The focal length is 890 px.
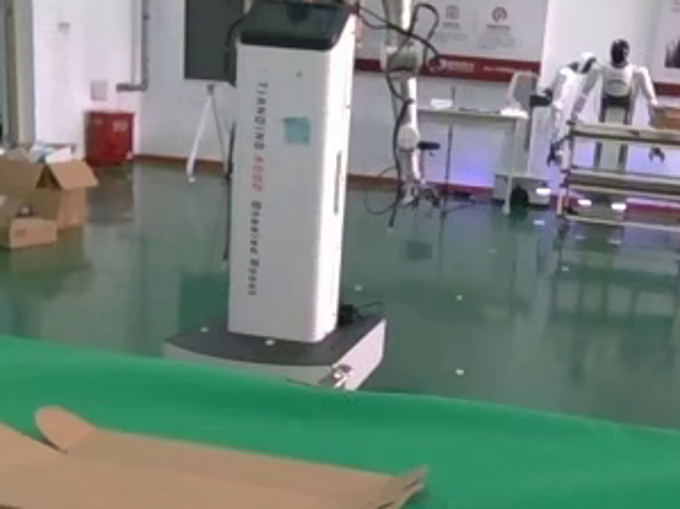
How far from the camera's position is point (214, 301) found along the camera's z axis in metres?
4.043

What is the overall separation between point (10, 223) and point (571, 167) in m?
3.455

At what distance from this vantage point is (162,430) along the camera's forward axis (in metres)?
0.725

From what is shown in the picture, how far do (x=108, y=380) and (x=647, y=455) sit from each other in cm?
47.4

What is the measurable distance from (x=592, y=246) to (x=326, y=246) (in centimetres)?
324.6

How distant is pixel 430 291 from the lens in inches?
170.80

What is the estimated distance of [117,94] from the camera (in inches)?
285.33

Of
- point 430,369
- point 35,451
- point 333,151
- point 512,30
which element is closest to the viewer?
point 35,451

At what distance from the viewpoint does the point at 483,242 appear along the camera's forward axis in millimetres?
5404

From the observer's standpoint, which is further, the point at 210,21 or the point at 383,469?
the point at 210,21

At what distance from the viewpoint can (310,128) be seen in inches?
100.52

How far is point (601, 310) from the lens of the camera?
4174 mm

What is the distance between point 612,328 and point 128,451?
3.515 meters

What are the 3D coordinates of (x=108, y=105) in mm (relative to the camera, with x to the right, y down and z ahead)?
(-1757, -1126, 7190)

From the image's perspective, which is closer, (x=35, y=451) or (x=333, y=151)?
(x=35, y=451)

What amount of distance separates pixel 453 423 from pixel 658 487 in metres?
0.182

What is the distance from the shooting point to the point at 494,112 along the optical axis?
642.8 cm

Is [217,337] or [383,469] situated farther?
[217,337]

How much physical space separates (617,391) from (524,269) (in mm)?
1747

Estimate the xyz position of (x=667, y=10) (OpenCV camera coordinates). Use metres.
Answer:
(2.293, -1.712, 6.187)

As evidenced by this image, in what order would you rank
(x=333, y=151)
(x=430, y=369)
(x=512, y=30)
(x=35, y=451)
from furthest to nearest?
1. (x=512, y=30)
2. (x=430, y=369)
3. (x=333, y=151)
4. (x=35, y=451)

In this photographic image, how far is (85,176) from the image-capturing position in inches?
216.25

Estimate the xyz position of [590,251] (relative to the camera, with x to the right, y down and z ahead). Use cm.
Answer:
(152.6, -2.2, 533.7)
